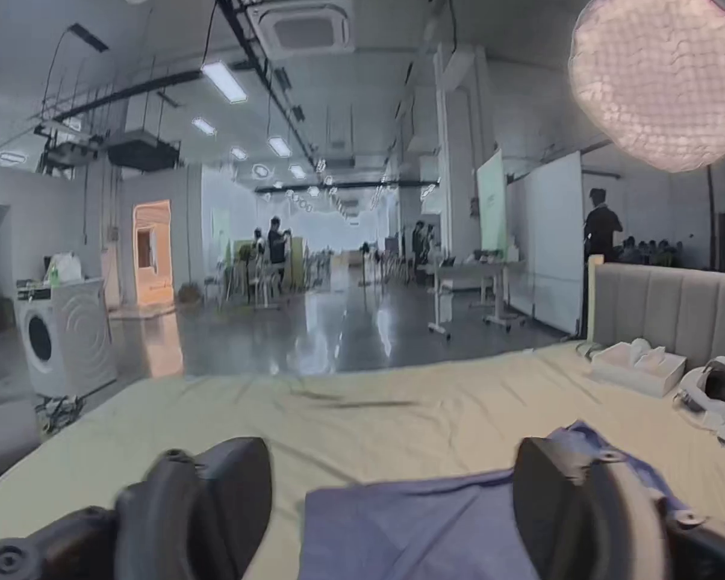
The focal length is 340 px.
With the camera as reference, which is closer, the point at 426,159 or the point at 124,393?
the point at 124,393

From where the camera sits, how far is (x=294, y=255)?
7.14 meters

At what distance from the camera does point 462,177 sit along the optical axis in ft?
20.18

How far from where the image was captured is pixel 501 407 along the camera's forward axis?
850 millimetres

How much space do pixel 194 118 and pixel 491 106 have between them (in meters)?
6.50

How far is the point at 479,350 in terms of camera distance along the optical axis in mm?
2942

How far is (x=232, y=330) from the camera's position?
439.5 centimetres

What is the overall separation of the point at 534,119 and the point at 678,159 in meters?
6.87

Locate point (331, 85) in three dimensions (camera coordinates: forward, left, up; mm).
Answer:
(7113, 823, 4788)

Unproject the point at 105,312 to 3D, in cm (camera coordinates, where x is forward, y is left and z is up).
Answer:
(228.1, 208.2, -17.6)

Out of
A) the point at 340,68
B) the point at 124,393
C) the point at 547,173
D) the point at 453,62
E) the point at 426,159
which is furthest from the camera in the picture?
the point at 426,159

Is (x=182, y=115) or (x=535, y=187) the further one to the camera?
(x=182, y=115)

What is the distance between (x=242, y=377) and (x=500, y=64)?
26.792 ft

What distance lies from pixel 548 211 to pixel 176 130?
7.52 metres

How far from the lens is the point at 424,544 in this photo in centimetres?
41.3

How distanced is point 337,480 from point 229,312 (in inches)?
217.82

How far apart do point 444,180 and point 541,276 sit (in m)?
3.44

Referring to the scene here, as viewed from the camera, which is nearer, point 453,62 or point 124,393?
point 124,393

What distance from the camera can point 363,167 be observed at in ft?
26.15

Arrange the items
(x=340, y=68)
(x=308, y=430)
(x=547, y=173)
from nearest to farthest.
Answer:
(x=308, y=430) < (x=547, y=173) < (x=340, y=68)

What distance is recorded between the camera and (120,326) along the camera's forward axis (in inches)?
186.36

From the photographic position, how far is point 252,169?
25.180 ft

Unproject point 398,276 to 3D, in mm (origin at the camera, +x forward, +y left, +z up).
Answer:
(7356, -771, 300)
